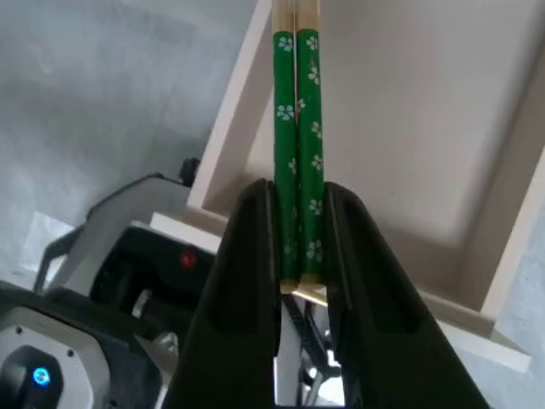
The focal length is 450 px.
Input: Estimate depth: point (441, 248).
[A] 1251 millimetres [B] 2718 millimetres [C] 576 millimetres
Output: [C] 576 millimetres
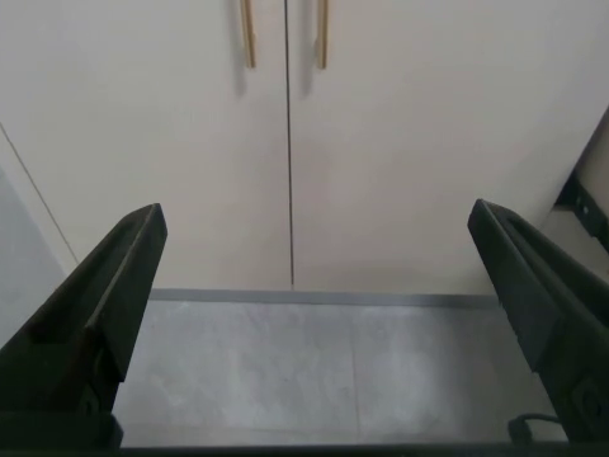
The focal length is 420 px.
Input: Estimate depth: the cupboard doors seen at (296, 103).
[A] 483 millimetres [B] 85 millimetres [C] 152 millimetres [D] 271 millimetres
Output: [A] 483 millimetres
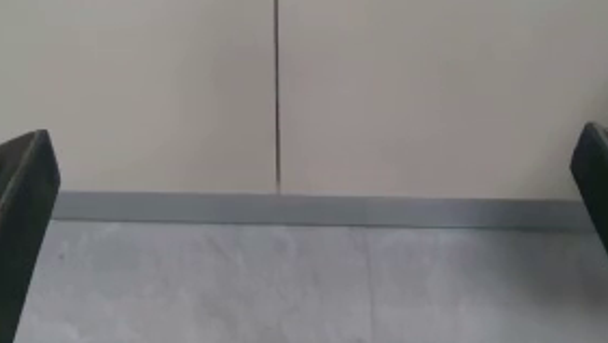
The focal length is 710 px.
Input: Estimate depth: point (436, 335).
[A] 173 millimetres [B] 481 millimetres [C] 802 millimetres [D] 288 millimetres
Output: [C] 802 millimetres
